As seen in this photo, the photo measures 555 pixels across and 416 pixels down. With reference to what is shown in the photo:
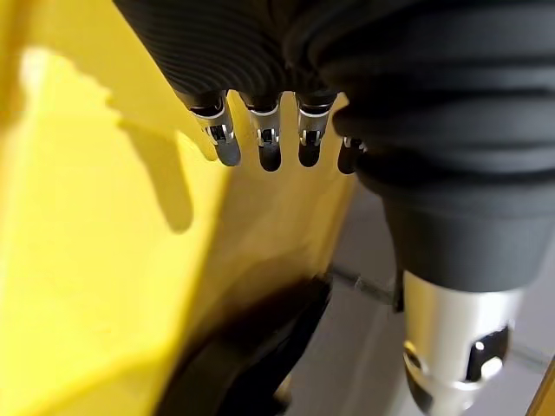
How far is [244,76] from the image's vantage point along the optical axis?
82 millimetres

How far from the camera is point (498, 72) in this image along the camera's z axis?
0.039 meters

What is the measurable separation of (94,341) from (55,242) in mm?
69

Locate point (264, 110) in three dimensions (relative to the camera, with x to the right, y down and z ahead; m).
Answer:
(-0.009, -0.053, 0.127)

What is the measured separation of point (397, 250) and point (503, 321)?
27 mm

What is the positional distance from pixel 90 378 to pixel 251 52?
0.658 feet

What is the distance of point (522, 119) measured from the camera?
0.134 ft

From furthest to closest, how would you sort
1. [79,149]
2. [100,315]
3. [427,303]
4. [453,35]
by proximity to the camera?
[100,315], [79,149], [427,303], [453,35]

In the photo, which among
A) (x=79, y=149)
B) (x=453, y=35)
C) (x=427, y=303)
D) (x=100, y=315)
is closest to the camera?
(x=453, y=35)

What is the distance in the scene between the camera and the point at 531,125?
41mm

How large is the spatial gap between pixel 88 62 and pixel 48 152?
0.042m

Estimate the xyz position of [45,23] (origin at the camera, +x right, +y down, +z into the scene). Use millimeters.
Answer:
(-90, -76, 101)

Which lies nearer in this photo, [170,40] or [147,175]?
[170,40]

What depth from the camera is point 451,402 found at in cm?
7.3

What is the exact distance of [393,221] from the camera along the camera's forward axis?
0.061m

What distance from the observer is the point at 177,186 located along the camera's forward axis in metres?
0.172

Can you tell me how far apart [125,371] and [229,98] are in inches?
7.85

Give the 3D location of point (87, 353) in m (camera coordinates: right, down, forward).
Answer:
(-0.114, 0.076, 0.159)

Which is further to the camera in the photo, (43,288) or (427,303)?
(43,288)

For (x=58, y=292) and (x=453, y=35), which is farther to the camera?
(x=58, y=292)

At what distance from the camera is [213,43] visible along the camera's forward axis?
0.071 meters

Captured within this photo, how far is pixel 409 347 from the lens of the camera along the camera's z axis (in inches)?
2.87

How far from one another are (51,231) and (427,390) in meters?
0.160
